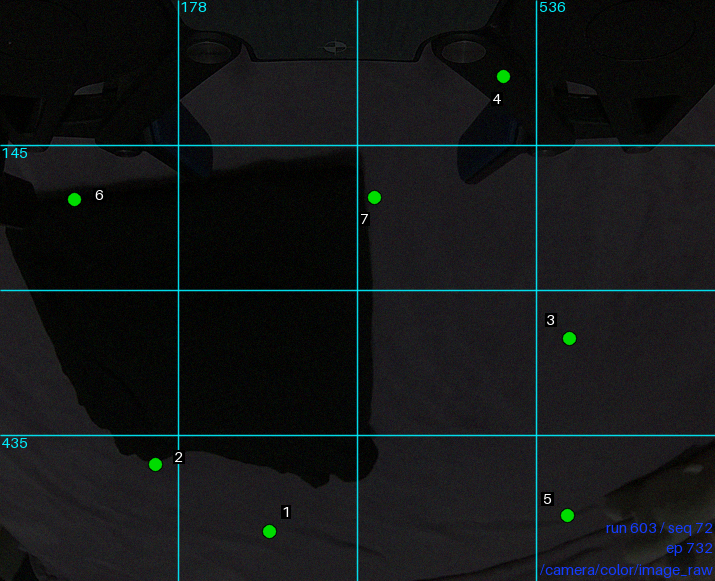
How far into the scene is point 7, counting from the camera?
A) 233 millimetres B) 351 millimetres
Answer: A
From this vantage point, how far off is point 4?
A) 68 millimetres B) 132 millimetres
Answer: A
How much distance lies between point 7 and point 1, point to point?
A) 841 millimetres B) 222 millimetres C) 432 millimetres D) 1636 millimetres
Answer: C
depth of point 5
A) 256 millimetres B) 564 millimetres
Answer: B
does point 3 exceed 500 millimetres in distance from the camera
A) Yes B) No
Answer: B
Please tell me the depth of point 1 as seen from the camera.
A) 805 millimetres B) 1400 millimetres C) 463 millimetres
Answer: C
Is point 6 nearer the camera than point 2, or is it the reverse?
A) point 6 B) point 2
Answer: A
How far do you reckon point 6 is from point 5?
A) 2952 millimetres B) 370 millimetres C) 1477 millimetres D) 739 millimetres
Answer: D
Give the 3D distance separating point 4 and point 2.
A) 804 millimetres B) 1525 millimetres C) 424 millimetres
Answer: C
